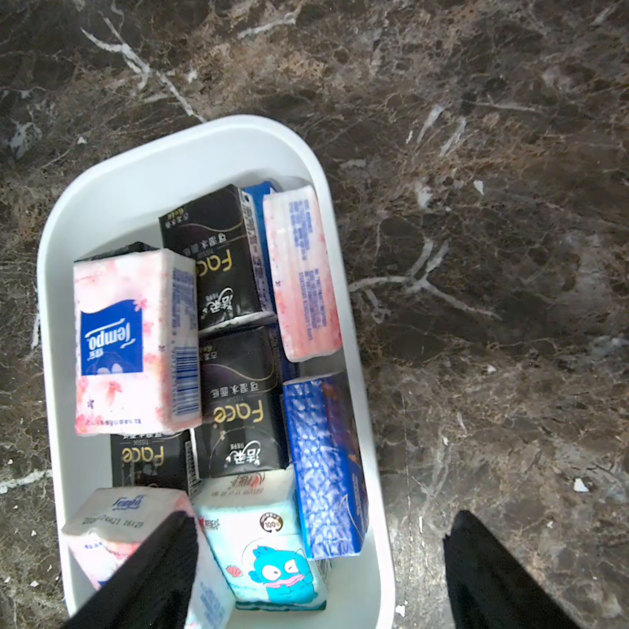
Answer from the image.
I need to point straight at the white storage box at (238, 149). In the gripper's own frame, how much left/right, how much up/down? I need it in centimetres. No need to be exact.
Go 4cm to the left and 8cm up.
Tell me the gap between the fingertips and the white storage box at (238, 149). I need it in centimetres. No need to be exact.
About 16cm.
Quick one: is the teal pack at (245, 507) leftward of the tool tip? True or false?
true
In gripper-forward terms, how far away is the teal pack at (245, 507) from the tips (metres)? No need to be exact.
Estimated 0.05m.
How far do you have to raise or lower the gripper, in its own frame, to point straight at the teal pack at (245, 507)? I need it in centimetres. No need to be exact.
Move the gripper 6cm down.
